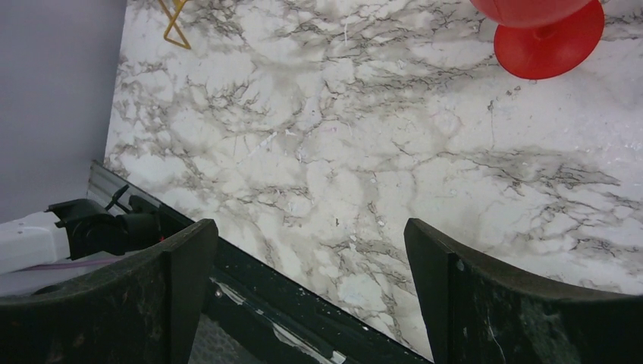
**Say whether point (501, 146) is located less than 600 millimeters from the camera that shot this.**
Yes.

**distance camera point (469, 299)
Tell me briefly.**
Close to 84 millimeters.

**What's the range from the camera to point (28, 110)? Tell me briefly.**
About 613 millimeters from the camera.

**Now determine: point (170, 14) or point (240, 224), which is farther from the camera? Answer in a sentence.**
Point (170, 14), it's more distant.

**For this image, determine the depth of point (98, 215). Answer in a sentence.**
It's roughly 470 millimeters from the lens.

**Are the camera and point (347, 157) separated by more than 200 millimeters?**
Yes.

